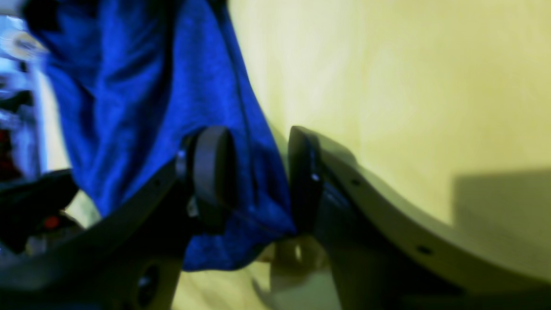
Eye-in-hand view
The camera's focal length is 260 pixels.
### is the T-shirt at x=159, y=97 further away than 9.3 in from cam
no

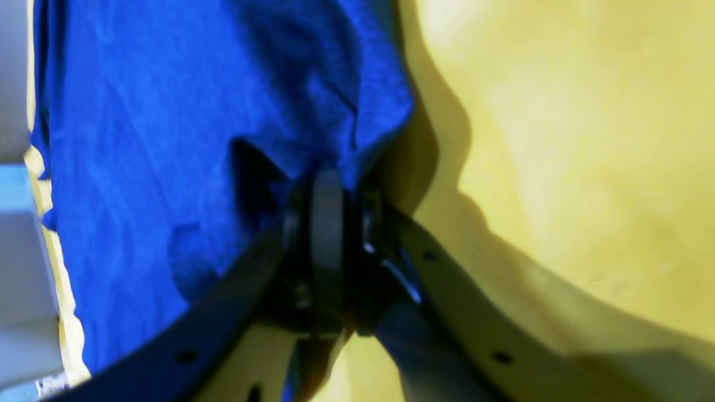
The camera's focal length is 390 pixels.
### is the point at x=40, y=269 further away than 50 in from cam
no

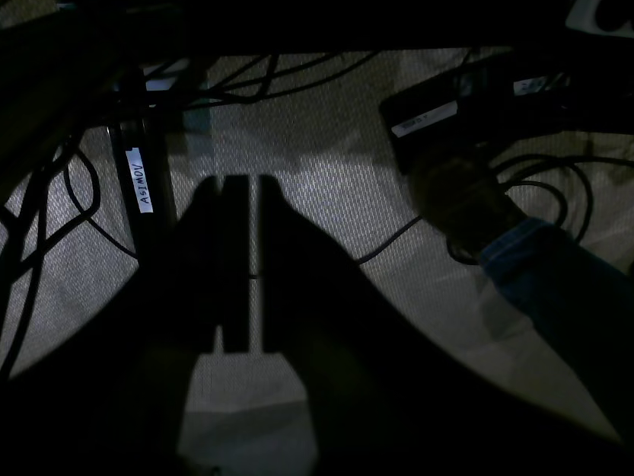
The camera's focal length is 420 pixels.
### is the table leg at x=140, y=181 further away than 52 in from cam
no

